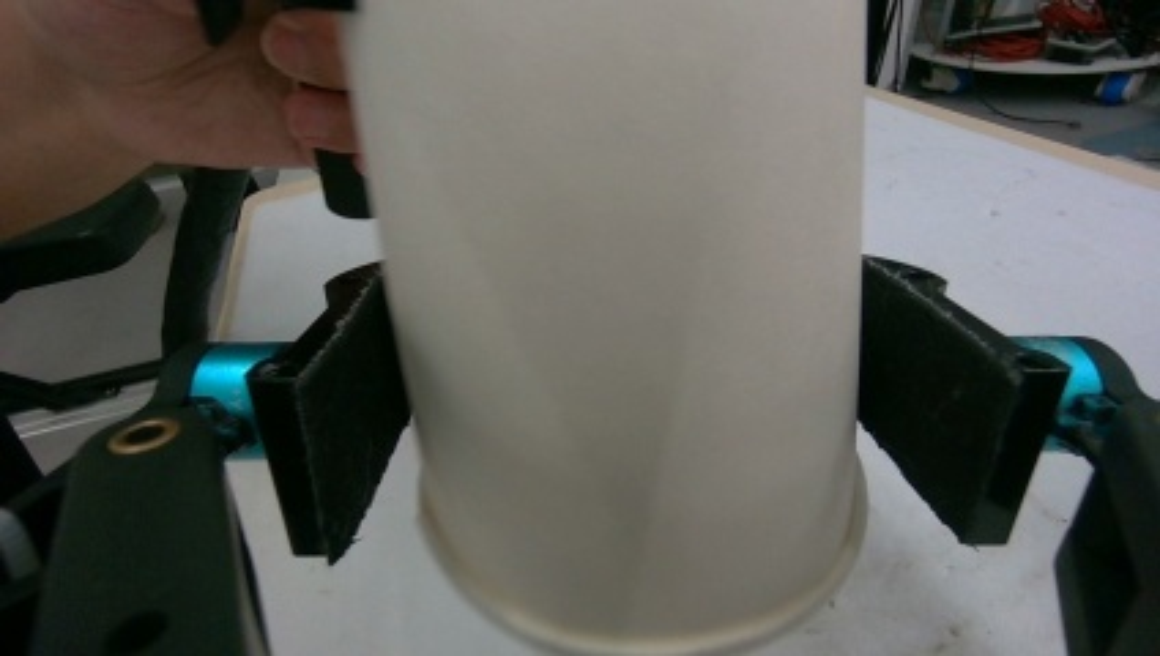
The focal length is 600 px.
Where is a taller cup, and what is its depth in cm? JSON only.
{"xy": [614, 140], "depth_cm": 6.6}
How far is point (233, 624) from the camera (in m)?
0.048
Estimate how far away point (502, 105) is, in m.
0.066
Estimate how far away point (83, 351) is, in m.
1.350
